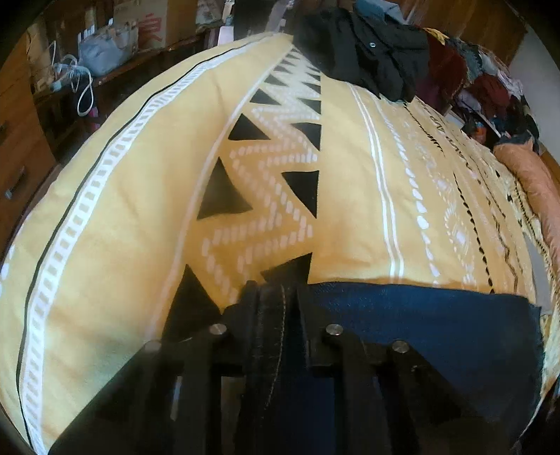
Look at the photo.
Question: The spot at column 231, row 160 is how far from the camera in centimeters? No need to be exact. Just the number.
Answer: 14

Question: What's the distance to the spot at column 229, row 174 from the camera position in centimeters? No need to be exact. Just the number.
Answer: 14

Question: i need the depth for the pants at column 421, row 323
Measure in centimeters. No need to be exact. Just the number.
Answer: 12

